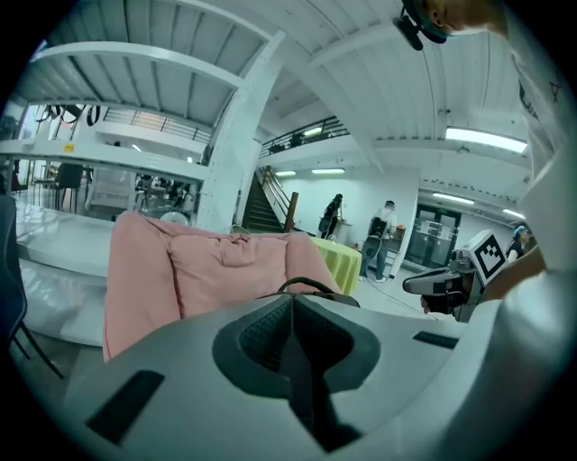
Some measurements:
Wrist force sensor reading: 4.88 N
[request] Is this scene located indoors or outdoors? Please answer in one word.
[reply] Indoors
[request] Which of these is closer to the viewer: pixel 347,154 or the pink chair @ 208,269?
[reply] The pink chair @ 208,269 is the nearer one.
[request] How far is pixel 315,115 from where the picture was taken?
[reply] Depth: 4.0 m.
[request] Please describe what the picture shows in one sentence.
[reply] A wide-angle view from a gripper shows a pink cushioned seat in a large white interior, with metal racking on the left, a staircase, and several people in the background.
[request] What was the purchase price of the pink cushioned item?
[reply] The photo cannot show its price.
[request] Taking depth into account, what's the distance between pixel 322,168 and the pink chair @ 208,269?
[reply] They're about 4.7 m apart.
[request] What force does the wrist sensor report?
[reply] The wrist sensor reports a force of 4.88 N.
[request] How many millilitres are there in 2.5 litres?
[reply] 2,500 millilitres
